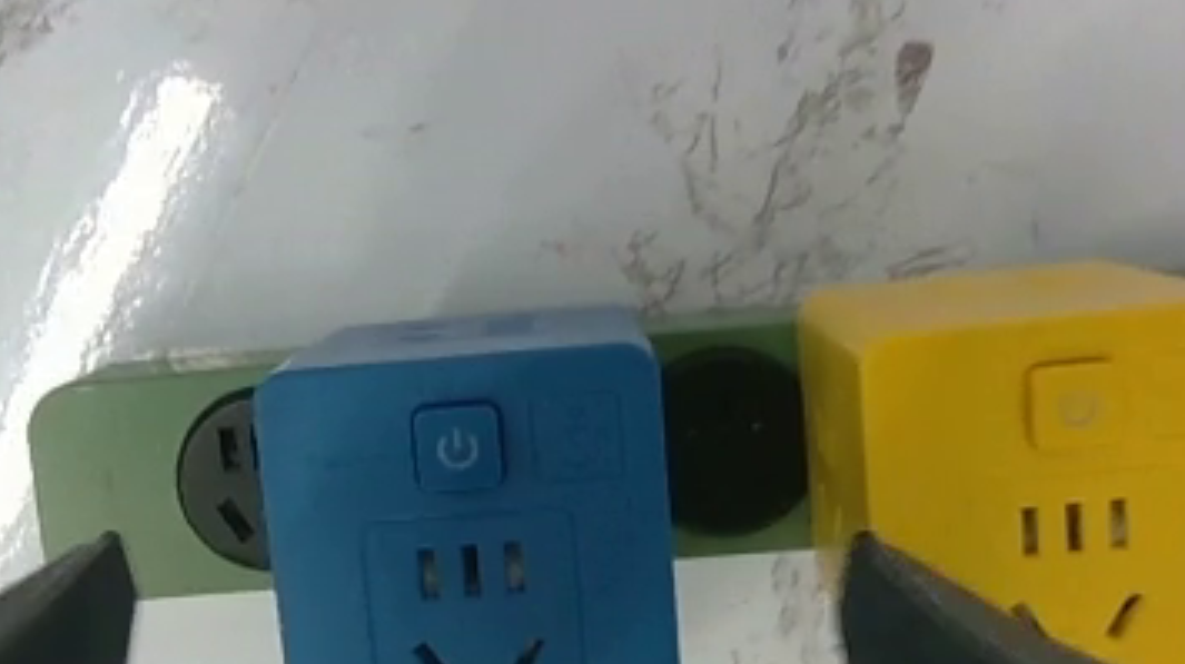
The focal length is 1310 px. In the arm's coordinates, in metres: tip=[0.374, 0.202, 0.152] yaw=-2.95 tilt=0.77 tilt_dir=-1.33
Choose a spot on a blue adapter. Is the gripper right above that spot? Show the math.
Blue adapter: pixel (472, 528)
Spot straight below the gripper: (499, 505)
Error right in the picture ≈ -0.005 m
Error up in the picture ≈ -0.003 m
Picture right, in the arm's axes = (cos(yaw), sin(yaw)) = (cos(-2.95), sin(-2.95)) = (-0.982, -0.190)
Picture up, in the arm's axes = (-sin(yaw), cos(yaw)) = (0.190, -0.982)
Move = error right × picture right + error up × picture up = -0.005 × (-0.982, -0.190) + (-0.003) × (0.190, -0.982) = (0.004, 0.004) m
New position = tip + move = (0.374, 0.202) + (0.004, 0.004) = (0.378, 0.206) m
Length of the move = √(0.004² + 0.004²) = 0.006 m
Lined up (within 0.02 m)? 0.006 < 0.02, so yes
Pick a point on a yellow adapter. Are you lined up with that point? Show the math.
Yellow adapter: pixel (1059, 465)
Spot straight below the gripper: (499, 505)
Error right in the picture ≈ 0.081 m
Error up in the picture ≈ 0.006 m
Picture right, in the arm's axes = (cos(yaw), sin(yaw)) = (cos(-2.95), sin(-2.95)) = (-0.982, -0.190)
Picture up, in the arm's axes = (-sin(yaw), cos(yaw)) = (0.190, -0.982)
Move = error right × picture right + error up × picture up = 0.081 × (-0.982, -0.190) + 0.006 × (0.190, -0.982) = (-0.078, -0.021) m
New position = tip + move = (0.374, 0.202) + (-0.078, -0.021) = (0.296, 0.181) m
Length of the move = √((-0.078)² + (-0.021)²) = 0.081 m
Lined up (within 0.02 m)? 0.081 ≥ 0.02, so no
